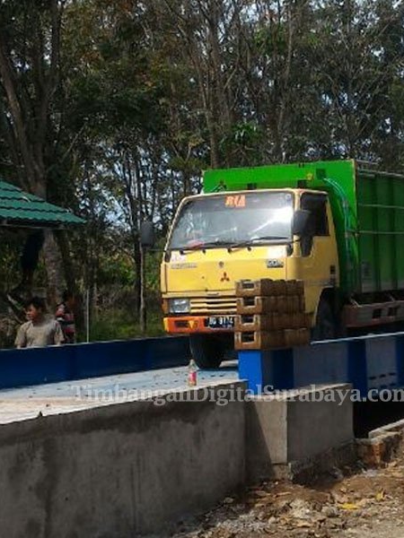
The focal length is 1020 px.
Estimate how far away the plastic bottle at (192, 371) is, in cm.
960.2
